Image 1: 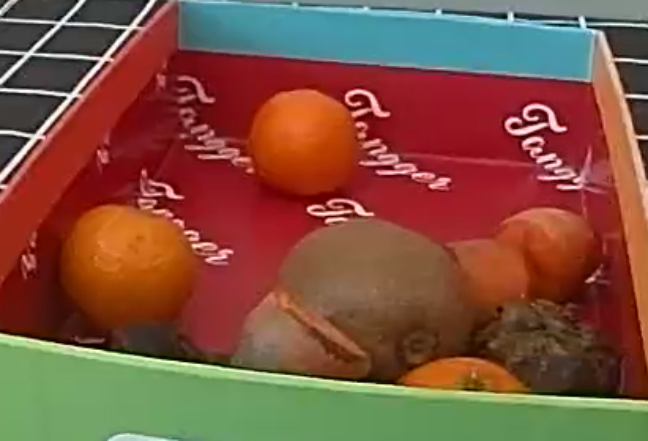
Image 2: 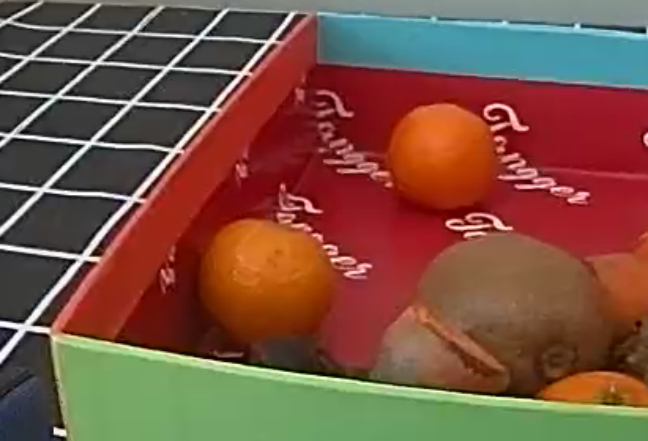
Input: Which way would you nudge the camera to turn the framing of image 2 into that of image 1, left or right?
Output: Right
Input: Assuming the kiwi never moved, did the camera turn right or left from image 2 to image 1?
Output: Right
